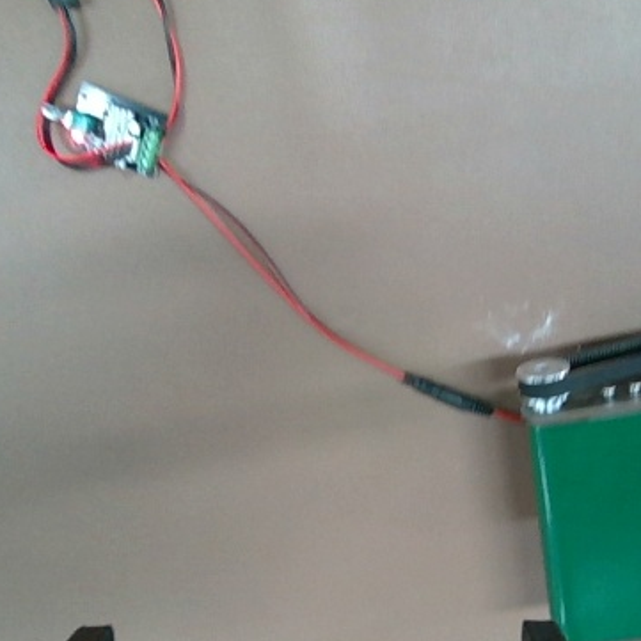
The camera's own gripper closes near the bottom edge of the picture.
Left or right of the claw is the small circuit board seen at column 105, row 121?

left

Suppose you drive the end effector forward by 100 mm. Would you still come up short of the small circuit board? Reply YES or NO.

YES

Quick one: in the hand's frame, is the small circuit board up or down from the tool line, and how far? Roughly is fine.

up: 184 mm

